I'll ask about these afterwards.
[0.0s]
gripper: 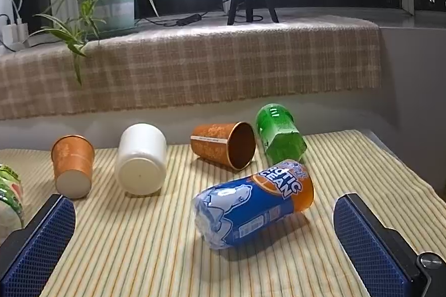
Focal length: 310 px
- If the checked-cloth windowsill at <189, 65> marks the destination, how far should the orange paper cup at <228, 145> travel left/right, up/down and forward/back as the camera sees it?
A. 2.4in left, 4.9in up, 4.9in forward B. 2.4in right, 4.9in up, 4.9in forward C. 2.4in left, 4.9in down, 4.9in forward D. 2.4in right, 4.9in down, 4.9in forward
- A
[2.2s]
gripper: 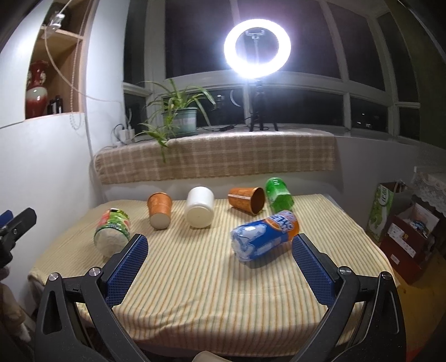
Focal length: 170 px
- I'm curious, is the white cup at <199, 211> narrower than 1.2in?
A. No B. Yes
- A
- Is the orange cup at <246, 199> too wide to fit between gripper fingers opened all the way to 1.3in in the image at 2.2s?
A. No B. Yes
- B
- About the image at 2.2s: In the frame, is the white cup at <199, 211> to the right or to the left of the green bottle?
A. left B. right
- A
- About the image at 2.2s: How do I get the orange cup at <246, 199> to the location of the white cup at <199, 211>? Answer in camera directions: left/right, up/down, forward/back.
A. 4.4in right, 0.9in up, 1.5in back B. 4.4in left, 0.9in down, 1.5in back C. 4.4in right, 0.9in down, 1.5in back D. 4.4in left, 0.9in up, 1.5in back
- B
